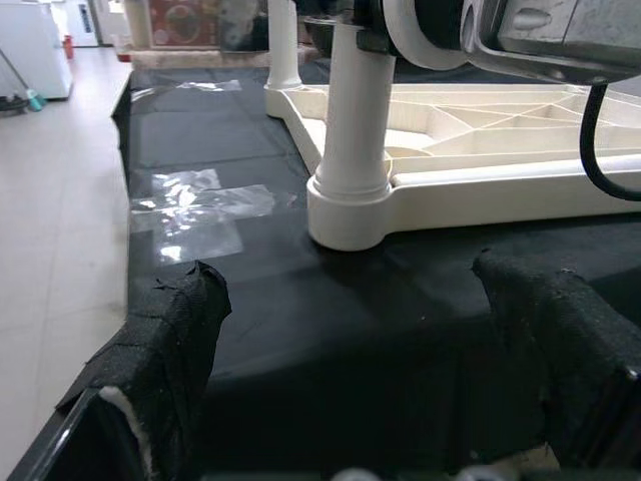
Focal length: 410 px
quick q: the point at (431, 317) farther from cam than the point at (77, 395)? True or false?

True.

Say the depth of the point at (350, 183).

23.4 cm.

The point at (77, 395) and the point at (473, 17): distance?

16.0 cm.

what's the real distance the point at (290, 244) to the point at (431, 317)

9.8 cm.

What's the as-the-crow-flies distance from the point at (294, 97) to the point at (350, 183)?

28.1 cm.

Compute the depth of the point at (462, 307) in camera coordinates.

21.2 cm.

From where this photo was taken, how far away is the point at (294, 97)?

47.5 cm.

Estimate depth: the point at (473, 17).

14.3 cm.

